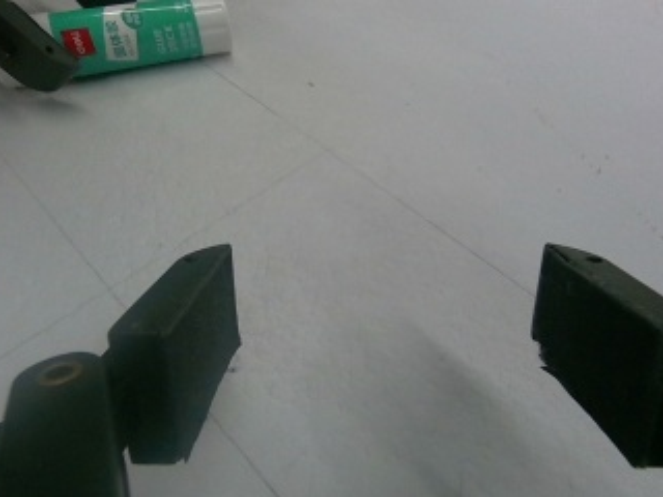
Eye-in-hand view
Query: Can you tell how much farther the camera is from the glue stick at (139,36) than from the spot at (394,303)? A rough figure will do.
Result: 5 cm
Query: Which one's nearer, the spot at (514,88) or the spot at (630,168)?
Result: the spot at (630,168)
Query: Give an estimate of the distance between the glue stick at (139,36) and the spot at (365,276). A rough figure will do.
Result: 14 cm
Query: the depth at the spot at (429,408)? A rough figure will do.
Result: 12 cm
